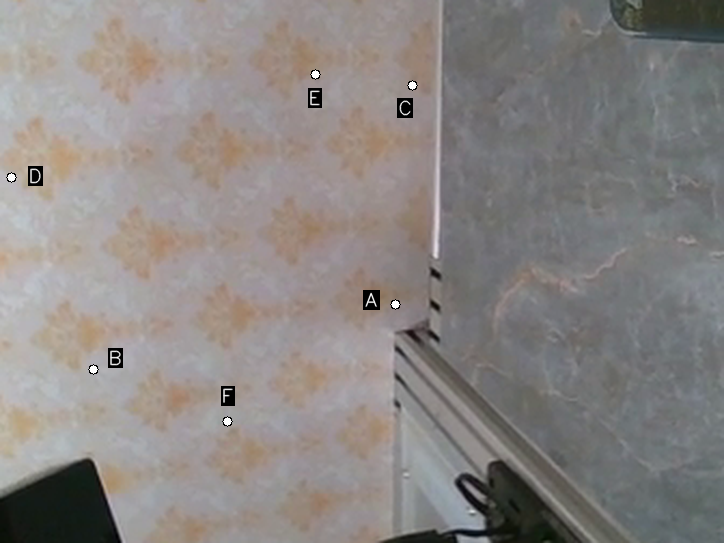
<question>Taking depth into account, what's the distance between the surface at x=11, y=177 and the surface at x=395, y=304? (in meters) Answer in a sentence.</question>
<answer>I'd say 0.333 m.</answer>
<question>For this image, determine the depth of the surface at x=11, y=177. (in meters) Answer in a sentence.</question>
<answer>It's roughly 0.659 m from the lens.</answer>
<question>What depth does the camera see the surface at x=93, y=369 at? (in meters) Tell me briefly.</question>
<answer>Roughly 0.722 m from the viewpoint.</answer>
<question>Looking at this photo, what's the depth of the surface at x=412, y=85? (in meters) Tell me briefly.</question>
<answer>0.731 m from the camera.</answer>
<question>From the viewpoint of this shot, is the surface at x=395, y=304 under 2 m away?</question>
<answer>Yes.</answer>
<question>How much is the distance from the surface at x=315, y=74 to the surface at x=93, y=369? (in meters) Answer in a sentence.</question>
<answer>The distance is about 0.304 m.</answer>
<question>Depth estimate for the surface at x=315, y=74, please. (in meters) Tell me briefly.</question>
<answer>0.704 m.</answer>
